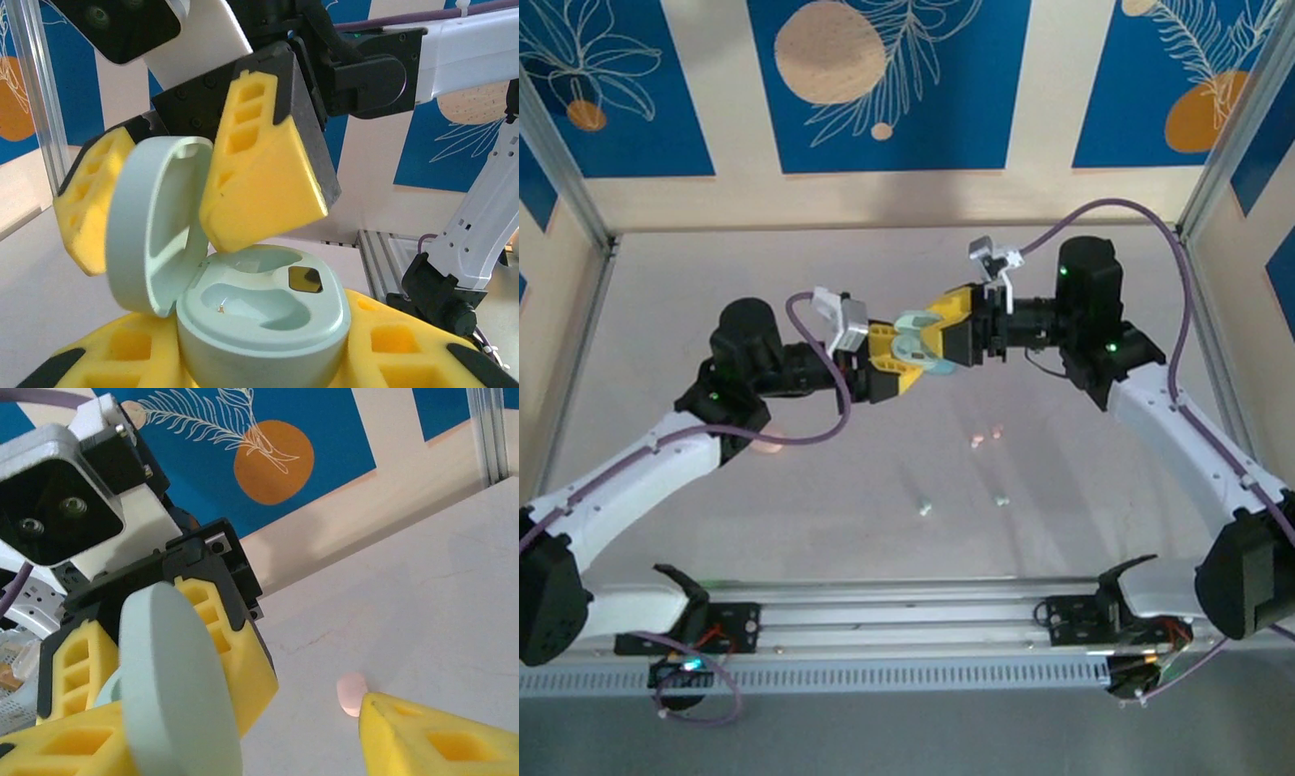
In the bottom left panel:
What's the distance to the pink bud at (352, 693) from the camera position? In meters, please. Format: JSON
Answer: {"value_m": 0.448}
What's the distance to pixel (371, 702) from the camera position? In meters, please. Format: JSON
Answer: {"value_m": 0.085}
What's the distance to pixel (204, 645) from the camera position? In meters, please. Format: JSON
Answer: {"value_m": 0.096}
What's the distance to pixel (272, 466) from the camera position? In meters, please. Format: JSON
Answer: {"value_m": 0.696}
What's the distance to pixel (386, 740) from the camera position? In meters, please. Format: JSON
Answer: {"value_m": 0.075}
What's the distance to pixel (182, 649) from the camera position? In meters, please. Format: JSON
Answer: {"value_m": 0.083}
